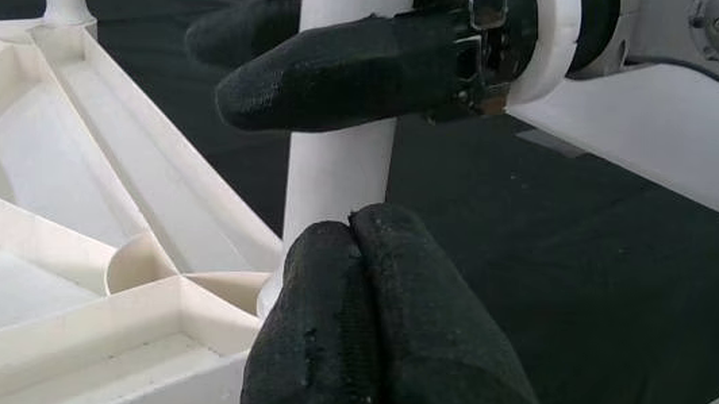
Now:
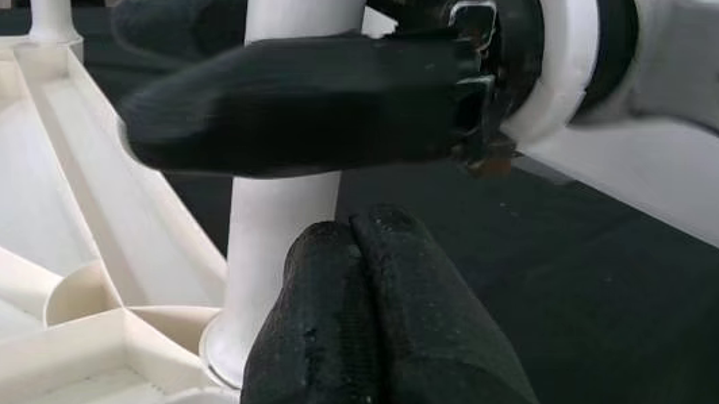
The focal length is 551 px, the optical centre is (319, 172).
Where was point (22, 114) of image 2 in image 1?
[45, 95]
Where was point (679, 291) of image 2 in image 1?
[686, 257]
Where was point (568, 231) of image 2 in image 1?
[578, 201]
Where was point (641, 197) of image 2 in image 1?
[650, 168]
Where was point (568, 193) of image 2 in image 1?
[578, 165]
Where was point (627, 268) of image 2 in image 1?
[636, 236]
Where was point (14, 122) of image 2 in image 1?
[39, 104]
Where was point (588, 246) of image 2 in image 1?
[598, 215]
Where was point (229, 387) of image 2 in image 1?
hidden
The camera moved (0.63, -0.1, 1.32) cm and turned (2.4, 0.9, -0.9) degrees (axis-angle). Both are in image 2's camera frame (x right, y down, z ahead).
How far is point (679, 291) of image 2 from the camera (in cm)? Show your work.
Match in image 1: (686, 257)
Lens distortion: small
With the camera's turn undone = (686, 257) rotated by (-2.4, -0.9, 0.9) degrees = (675, 285)
Shift in y = 285 - 291 = -6 px, too small to triangulate
Depth by eye ~ 36.0 cm
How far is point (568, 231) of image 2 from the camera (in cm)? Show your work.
Match in image 1: (578, 201)
Lens distortion: small
With the camera's turn undone = (578, 201) rotated by (-2.4, -0.9, 0.9) degrees = (568, 228)
Shift in y = 228 - 231 = -3 px, too small to triangulate
Depth by eye ~ 41.1 cm
